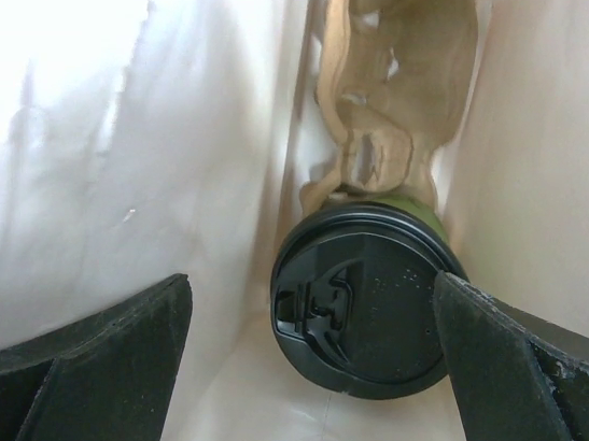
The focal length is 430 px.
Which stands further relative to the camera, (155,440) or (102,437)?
(155,440)

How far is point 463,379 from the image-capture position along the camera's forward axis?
11.6 cm

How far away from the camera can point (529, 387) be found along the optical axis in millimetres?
80

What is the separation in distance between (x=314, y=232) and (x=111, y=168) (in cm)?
7.2

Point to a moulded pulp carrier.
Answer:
[392,69]

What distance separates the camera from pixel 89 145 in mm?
101

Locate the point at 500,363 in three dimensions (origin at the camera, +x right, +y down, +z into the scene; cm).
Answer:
(4.7, 3.2, 9.3)

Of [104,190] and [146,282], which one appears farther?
[146,282]

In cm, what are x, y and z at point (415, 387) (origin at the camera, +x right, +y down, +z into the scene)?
(4.7, 6.5, 16.1)

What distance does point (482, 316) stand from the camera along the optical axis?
10.3cm

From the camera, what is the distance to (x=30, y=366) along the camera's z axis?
0.069m

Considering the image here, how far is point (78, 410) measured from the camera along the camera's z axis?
80 millimetres

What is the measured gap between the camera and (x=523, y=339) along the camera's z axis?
0.274 feet

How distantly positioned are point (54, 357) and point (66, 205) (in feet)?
0.120

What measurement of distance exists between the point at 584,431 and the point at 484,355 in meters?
0.039

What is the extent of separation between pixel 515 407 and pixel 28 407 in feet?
0.298

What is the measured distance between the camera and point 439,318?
138mm

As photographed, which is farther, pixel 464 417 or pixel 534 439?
pixel 464 417

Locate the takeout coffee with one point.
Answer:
(362, 302)
